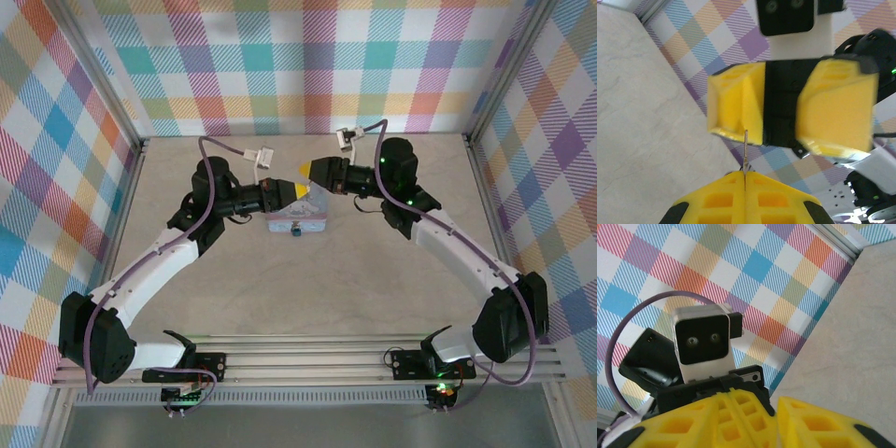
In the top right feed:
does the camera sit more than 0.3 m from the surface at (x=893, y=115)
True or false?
true
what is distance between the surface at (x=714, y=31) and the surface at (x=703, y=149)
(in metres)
The surface at (x=714, y=31) and the surface at (x=703, y=149) sit about 0.439 m from each other.
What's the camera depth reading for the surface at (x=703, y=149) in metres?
From the lens, the surface at (x=703, y=149) is about 0.606 m away.
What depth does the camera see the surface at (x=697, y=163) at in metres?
The camera is separated from the surface at (x=697, y=163) by 0.549 m.
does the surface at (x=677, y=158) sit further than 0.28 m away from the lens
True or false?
true
